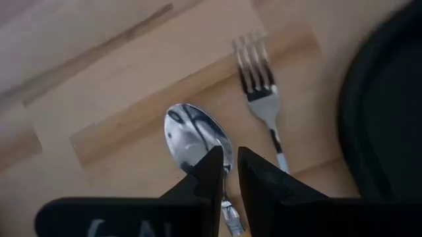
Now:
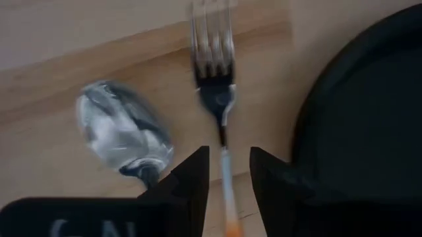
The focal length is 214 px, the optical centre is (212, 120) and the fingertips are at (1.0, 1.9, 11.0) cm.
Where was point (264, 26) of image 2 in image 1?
[293, 43]
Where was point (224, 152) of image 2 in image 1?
[278, 152]
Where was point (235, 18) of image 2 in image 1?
[268, 43]
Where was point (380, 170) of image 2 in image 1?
out of view
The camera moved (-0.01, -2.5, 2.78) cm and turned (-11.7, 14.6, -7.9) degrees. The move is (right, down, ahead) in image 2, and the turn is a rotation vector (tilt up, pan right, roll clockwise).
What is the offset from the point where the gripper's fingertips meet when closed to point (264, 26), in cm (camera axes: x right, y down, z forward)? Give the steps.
In image 1: (293, 43)
Lens distortion: small
Corrected for the turn = (293, 43) rotated by (11.7, -14.6, 7.9) degrees = (252, 6)
Parallax in y = 6 - 26 = -20 px
Pixels from centre = 6 - 120 = -114 px
Depth = (focal length * move down - pixels from centre * move ahead) / parallax = (214 * (-2.5) - (-114) * 2.78) / (-20) = (-535 - (-316.92)) / (-20) = -218.08 / (-20) = 10.9 cm
Right of the camera = (x - centre x) * depth / focal length = (264 - 212) * 10.9 / 214 = 2.6 cm
Down from the camera = (y - centre y) * depth / focal length = (26 - 120) * 10.9 / 214 = -4.8 cm
Offset = (right, down, depth) - fingertips = (2.6, -4.8, 10.9) - (1.0, 1.9, 11.0) = (1.6, -6.7, -0.1) cm
Between the fingers? no
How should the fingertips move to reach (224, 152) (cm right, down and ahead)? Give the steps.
In image 1: (278, 152)
Lens distortion: small
Corrected for the turn = (278, 152) rotated by (11.7, -14.6, 7.9) degrees = (219, 112)
Parallax in y = 112 - 152 = -40 px
Pixels from centre = 112 - 120 = -8 px
Depth = (focal length * move down - pixels from centre * move ahead) / parallax = (214 * (-2.5) - (-8) * 2.78) / (-40) = (-535 - (-22.24)) / (-40) = -512.76 / (-40) = 12.8 cm
Right of the camera = (x - centre x) * depth / focal length = (224 - 212) * 12.8 / 214 = 0.7 cm
Down from the camera = (y - centre y) * depth / focal length = (152 - 120) * 12.8 / 214 = 1.9 cm
Offset = (right, down, depth) - fingertips = (0.7, 1.9, 12.8) - (1.0, 1.9, 11.0) = (-0.3, 0.0, 1.8) cm
Between the fingers? no
